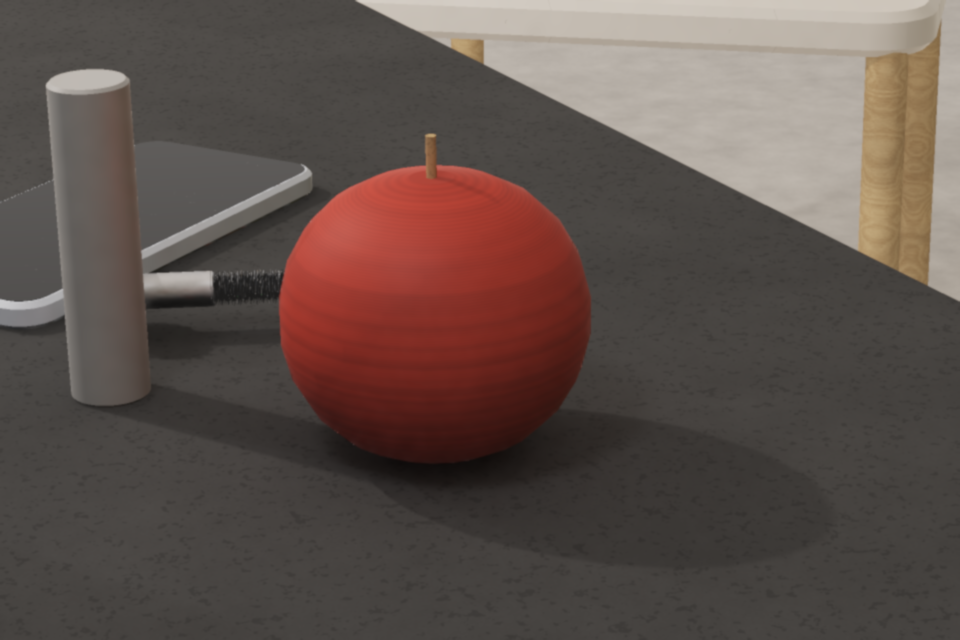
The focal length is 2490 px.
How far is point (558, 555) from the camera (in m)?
0.55
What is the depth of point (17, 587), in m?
0.54
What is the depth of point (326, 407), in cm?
57.9
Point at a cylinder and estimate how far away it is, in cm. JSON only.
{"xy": [99, 236], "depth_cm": 61.7}
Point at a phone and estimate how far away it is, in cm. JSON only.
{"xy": [171, 219], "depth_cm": 74.8}
